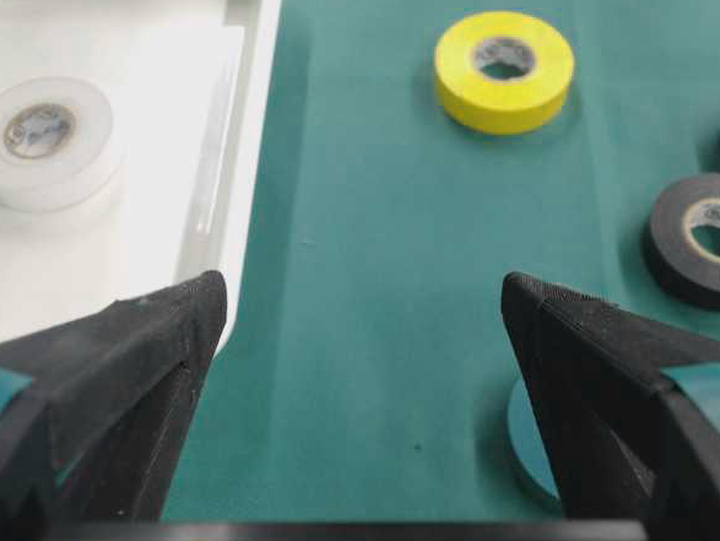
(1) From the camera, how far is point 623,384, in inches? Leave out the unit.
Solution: 4
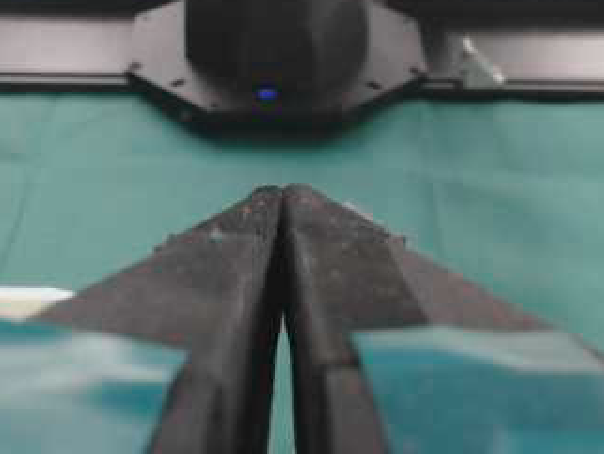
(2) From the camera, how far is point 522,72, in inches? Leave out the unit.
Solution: 34
